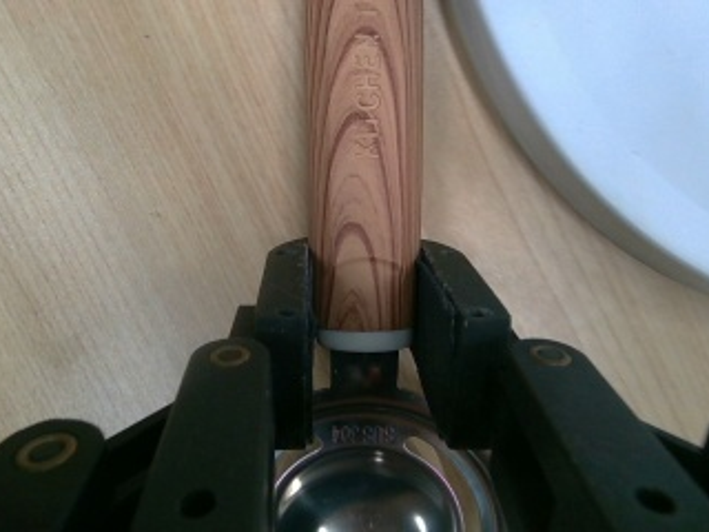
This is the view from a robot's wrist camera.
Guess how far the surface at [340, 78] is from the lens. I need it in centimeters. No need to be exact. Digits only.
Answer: 8
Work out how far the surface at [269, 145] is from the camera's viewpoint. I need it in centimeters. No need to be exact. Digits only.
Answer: 11
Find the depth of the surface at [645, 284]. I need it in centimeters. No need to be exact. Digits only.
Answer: 12
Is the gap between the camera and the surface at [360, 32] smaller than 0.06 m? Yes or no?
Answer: No
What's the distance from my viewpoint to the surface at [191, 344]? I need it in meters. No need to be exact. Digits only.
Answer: 0.11
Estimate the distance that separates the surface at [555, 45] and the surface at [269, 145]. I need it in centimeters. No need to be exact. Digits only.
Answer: 6
